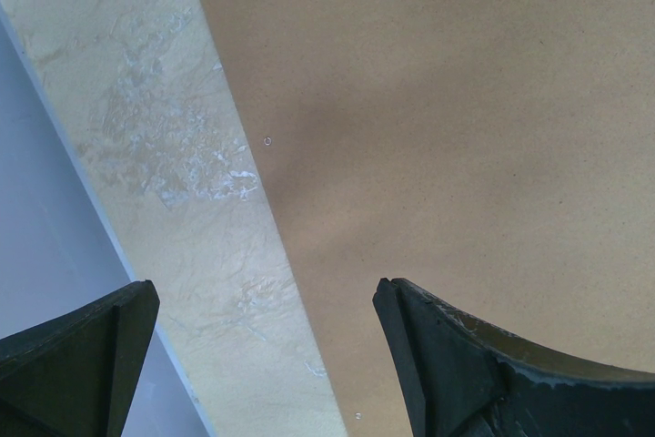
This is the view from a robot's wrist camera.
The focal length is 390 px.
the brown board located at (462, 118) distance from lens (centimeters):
21.0
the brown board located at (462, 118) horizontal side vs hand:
right
